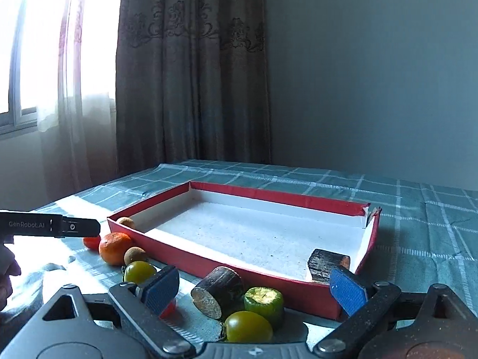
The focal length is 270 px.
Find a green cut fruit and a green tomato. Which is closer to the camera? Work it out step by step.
Green cut fruit: at (264, 300), depth ≈ 18.9 cm
Green tomato: at (248, 326), depth ≈ 16.0 cm
Comparison: 16.0 < 18.9
Closer: green tomato
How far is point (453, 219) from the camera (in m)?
0.35
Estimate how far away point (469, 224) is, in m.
0.33
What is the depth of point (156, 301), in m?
0.10
